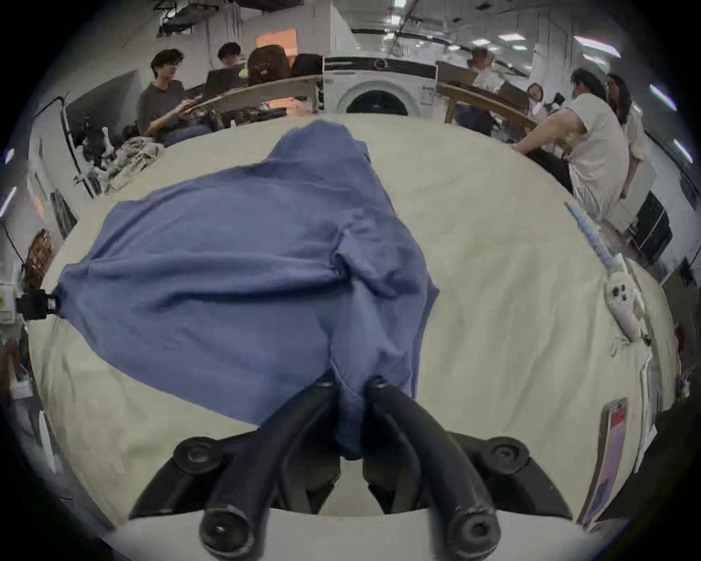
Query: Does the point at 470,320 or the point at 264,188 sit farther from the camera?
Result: point at 264,188
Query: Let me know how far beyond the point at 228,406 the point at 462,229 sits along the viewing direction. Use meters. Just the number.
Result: 0.100
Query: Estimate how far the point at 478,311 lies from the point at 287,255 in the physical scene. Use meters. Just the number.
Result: 0.159
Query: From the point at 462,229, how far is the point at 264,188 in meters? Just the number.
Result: 0.228
